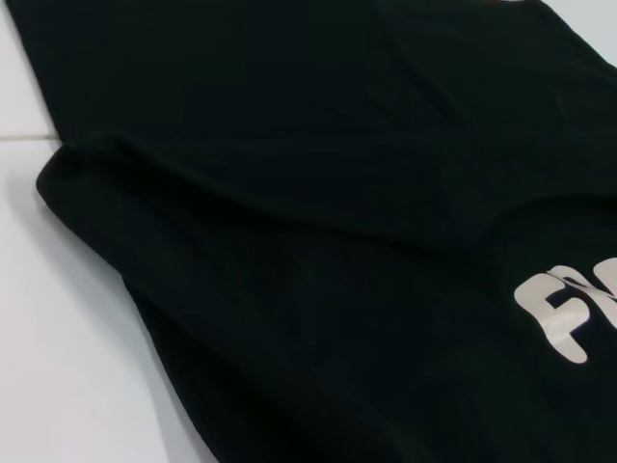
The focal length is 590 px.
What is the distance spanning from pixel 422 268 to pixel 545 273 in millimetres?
76

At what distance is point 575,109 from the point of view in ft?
1.55

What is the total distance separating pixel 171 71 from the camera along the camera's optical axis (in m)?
0.34

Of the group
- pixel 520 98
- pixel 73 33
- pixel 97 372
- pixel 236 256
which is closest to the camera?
pixel 97 372

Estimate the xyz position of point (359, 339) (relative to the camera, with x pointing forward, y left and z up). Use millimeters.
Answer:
(249, -24, -44)

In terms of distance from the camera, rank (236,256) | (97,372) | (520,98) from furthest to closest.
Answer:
(520,98) → (236,256) → (97,372)

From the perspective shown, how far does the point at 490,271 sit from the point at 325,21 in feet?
0.77

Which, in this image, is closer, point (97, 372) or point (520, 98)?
point (97, 372)

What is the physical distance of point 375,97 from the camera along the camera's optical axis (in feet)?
1.28

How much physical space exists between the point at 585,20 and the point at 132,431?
2.109 feet

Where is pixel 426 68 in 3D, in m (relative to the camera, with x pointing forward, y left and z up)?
(0.436, -0.092, 0.123)

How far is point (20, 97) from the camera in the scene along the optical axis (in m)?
0.29

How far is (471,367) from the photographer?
255 millimetres

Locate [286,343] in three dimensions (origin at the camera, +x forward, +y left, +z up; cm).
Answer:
(23.1, 0.6, -4.3)

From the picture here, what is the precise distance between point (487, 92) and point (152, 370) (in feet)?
1.11

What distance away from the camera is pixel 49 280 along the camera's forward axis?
229mm

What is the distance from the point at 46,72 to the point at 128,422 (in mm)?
197

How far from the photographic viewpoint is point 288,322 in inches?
9.47

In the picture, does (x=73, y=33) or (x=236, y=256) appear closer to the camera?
(x=236, y=256)

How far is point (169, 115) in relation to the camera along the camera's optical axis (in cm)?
31.5

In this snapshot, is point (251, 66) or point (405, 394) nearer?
point (405, 394)

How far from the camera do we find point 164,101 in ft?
1.05

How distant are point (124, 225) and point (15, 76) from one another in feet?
0.39
